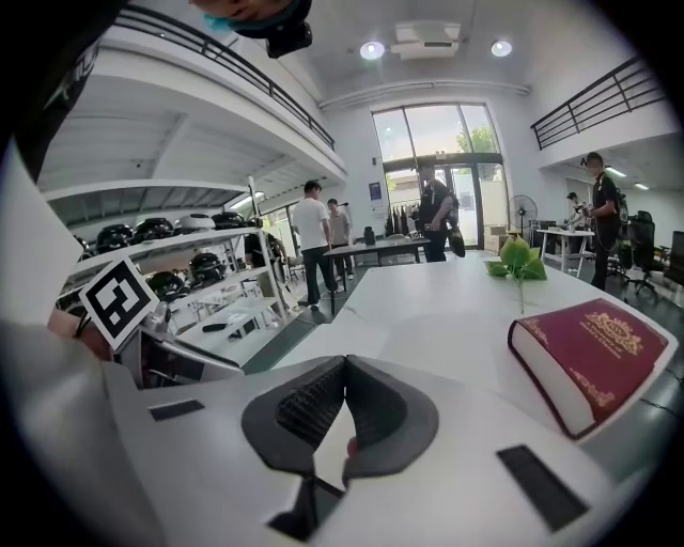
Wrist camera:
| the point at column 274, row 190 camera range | 4.16 m |
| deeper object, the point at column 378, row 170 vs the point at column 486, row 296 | the point at column 378, row 170 |
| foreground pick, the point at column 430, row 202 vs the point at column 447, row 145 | the point at column 430, row 202 |
